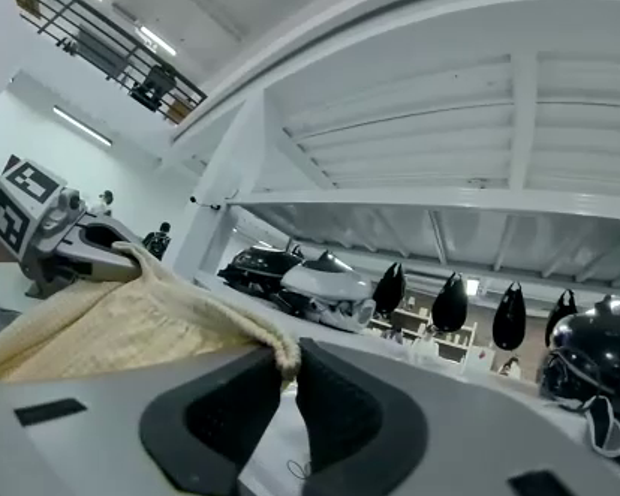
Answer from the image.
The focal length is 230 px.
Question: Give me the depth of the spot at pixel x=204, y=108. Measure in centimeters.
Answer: 204.5

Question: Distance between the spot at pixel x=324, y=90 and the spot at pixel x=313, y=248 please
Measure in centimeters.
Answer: 103.1

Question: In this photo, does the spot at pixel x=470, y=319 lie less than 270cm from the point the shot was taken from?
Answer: Nope.

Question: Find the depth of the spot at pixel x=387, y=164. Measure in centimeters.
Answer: 207.9

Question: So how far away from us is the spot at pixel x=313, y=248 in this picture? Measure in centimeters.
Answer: 154.6

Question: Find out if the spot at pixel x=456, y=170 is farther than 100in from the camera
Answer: Nope.

